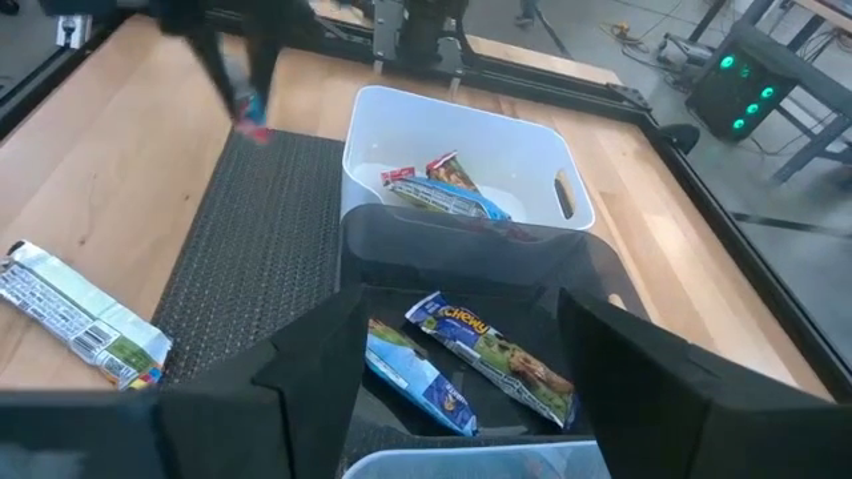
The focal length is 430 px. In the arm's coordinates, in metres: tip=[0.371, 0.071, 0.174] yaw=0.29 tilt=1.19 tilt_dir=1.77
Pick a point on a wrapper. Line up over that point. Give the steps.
Wrapper: at (450, 323)
Spot straight below the gripper: (394, 459)
Offset right in the image: about 0.045 m
Offset up in the image: about 0.117 m
Image right, in the arm's axes = (cos(yaw), sin(yaw)) = (cos(0.29), sin(0.29)) = (0.958, 0.286)
Image up, in the arm's axes = (-sin(yaw), cos(yaw)) = (-0.286, 0.958)
Move = offset right * image right + offset up * image up = 0.045 * (0.958, 0.286) + 0.117 * (-0.286, 0.958) = (0.010, 0.125) m
Target = tip + move = (0.371, 0.071) + (0.010, 0.125) = (0.381, 0.196) m
Length of the move = sqrt(0.010^2 + 0.125^2) = 0.125 m
Already lined up (within 0.02 m)? 0.125 >= 0.02, so no
